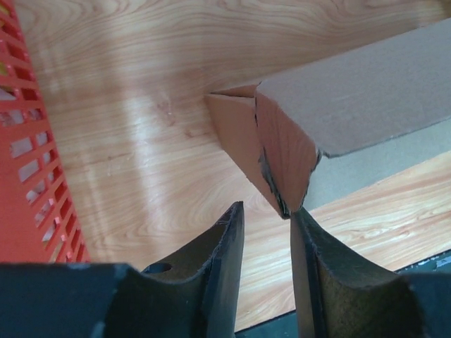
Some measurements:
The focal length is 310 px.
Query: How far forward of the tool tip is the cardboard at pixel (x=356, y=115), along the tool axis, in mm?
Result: 11 mm
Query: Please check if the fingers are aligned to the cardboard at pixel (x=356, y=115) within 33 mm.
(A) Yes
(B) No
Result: (B) No
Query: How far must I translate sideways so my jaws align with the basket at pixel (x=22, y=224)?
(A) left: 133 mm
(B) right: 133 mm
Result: (A) left: 133 mm
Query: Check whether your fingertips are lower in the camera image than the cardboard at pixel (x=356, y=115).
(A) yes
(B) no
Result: (A) yes
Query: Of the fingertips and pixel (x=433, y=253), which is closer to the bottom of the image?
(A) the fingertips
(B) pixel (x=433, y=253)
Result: (B) pixel (x=433, y=253)
